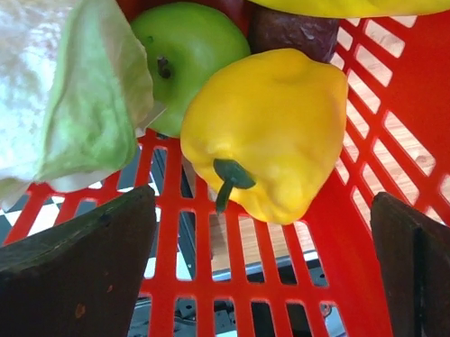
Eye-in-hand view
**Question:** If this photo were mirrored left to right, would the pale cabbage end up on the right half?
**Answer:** Yes

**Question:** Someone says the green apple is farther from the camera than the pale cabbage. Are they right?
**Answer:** Yes

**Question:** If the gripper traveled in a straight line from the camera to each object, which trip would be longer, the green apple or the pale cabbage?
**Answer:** The green apple

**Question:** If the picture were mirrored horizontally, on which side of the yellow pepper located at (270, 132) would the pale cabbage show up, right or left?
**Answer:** Right

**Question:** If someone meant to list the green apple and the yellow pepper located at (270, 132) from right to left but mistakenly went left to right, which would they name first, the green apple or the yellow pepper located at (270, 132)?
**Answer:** The green apple

